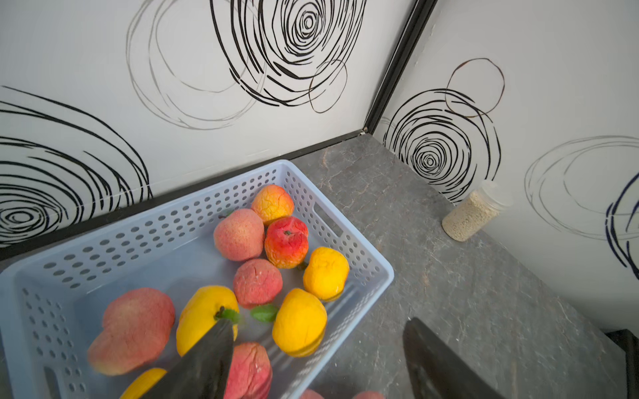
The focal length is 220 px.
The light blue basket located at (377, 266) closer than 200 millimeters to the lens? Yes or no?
no
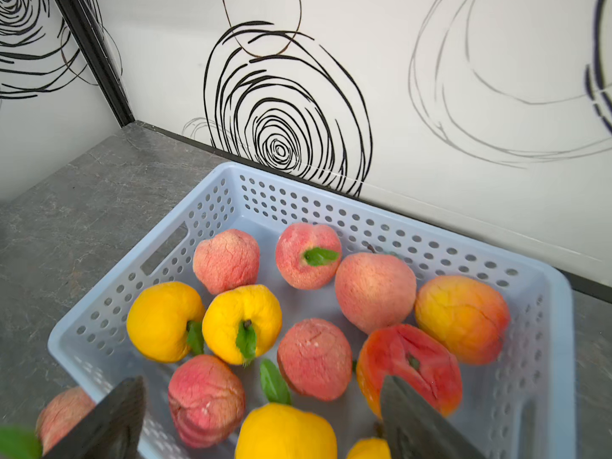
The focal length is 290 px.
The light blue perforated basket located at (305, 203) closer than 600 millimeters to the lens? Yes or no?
yes
